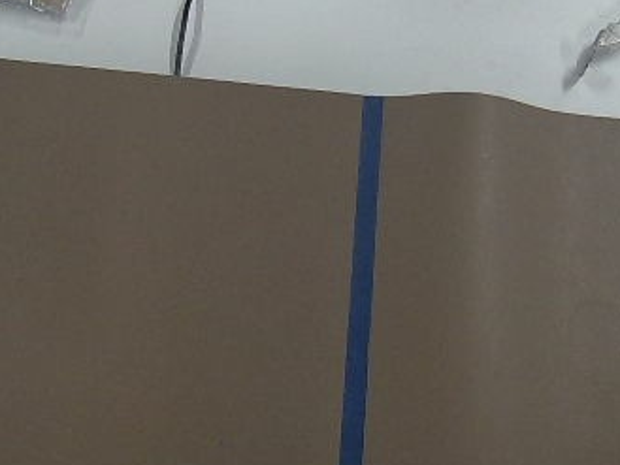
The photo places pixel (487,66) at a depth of 574 millimetres.
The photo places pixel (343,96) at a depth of 440 millimetres.
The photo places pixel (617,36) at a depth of 576 millimetres.
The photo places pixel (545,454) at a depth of 383 millimetres.
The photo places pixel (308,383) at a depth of 388 millimetres.
